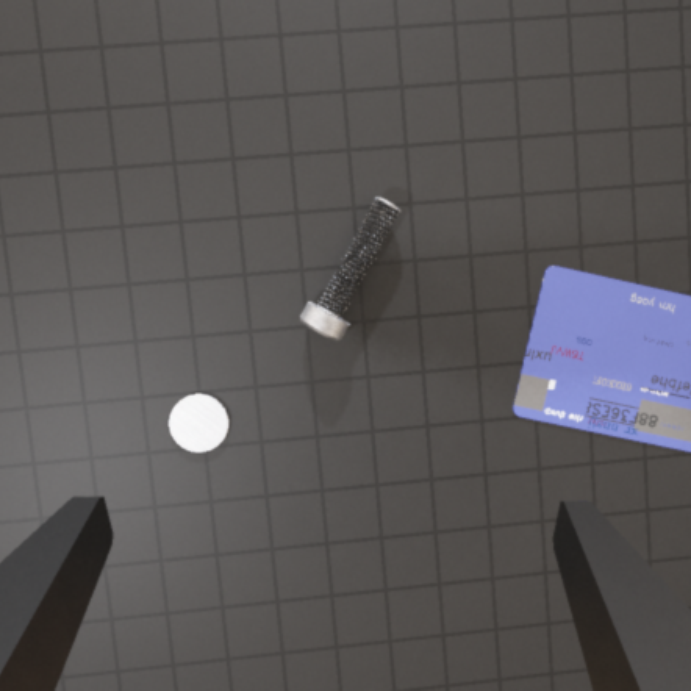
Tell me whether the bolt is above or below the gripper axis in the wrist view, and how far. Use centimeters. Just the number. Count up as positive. 0.4
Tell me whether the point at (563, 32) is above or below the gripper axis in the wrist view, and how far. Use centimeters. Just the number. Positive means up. 7.1
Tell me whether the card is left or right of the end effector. right
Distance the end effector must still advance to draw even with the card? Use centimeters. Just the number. 10.4
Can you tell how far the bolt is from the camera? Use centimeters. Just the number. 21.1
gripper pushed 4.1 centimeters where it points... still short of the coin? yes
